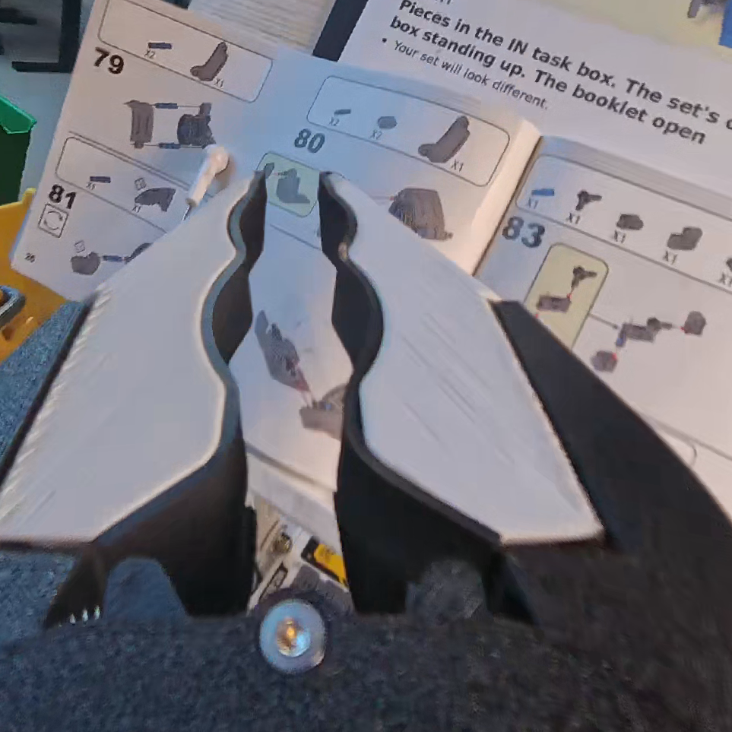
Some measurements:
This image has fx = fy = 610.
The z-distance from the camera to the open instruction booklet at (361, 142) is 19.1 cm.
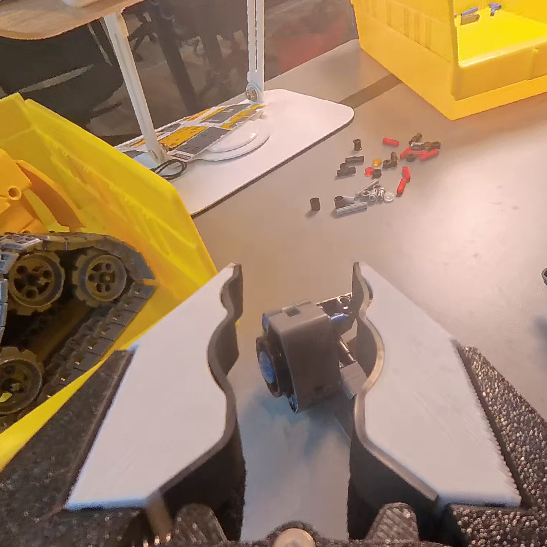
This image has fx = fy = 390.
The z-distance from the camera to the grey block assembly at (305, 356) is 17.0 cm.
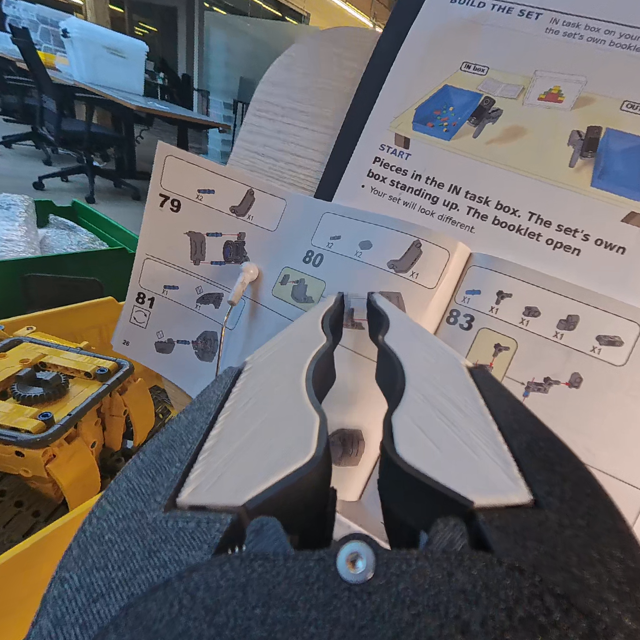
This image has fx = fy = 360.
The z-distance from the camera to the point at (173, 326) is 22.0 cm.
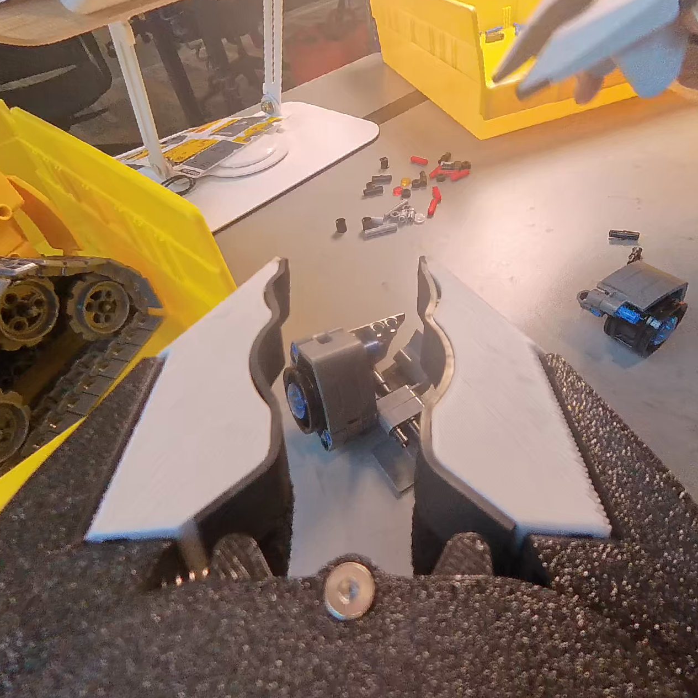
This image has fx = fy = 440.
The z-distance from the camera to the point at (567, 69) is 18.2 cm.
